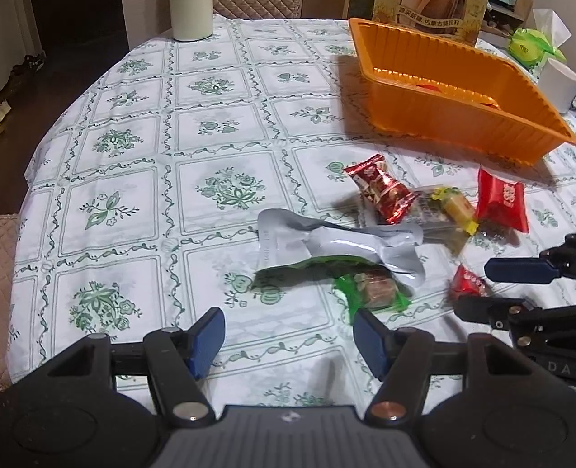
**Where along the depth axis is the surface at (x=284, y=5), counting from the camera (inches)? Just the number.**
38.7

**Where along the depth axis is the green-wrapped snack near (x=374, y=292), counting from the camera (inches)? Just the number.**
8.0

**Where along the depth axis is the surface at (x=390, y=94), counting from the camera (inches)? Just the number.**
11.2

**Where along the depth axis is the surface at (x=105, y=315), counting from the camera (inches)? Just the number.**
7.6

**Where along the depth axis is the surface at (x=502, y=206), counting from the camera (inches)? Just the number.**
9.2

